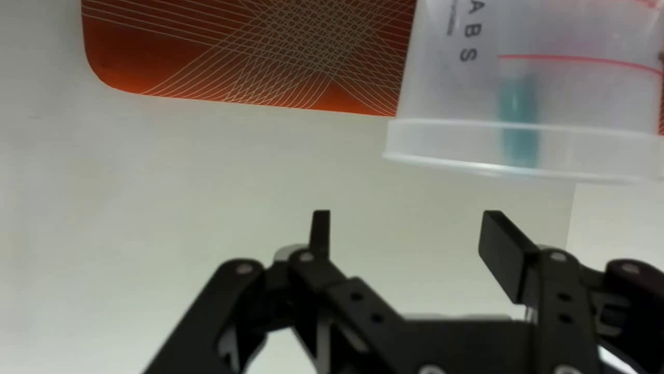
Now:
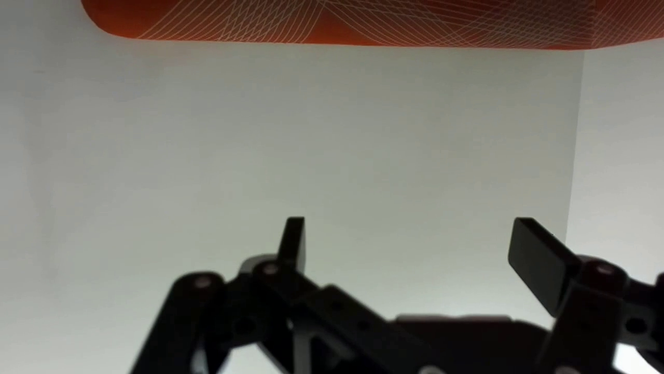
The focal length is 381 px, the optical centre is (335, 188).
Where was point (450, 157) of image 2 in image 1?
[445, 223]
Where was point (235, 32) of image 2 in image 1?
[240, 96]
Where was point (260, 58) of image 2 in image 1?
[263, 118]
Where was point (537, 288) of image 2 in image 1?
on the gripper
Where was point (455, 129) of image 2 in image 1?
[453, 196]
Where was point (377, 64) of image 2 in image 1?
[380, 130]
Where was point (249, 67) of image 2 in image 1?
[252, 125]
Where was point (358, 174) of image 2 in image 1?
[352, 236]
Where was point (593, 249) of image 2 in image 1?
hidden
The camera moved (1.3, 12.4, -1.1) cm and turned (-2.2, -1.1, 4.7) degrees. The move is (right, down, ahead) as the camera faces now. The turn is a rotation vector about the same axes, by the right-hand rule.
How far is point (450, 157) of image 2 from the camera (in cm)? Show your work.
In image 1: (445, 223)
Lens distortion: small
Corrected for the turn = (445, 223) rotated by (2.2, 1.1, -4.7) degrees = (455, 199)
Disparity in y = 199 - 157 = 42 px
Pixels from centre = 199 - 188 = 11 px
Depth = (focal length * move down - pixels from centre * move ahead) / disparity = (381 * 12.4 - 11 * (-1.1)) / 42 = (4724.4 - (-12.1)) / 42 = 4736.5 / 42 = 112.8 cm
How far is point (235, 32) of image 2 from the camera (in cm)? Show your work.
In image 1: (240, 96)
Lens distortion: small
Corrected for the turn = (240, 96) rotated by (2.2, 1.1, -4.7) degrees = (239, 89)
Disparity in y = 89 - 32 = 57 px
Pixels from centre = 89 - 188 = -99 px
Depth = (focal length * move down - pixels from centre * move ahead) / disparity = (381 * 12.4 - (-99) * (-1.1)) / 57 = (4724.4 - 108.9) / 57 = 4615.5 / 57 = 81.0 cm
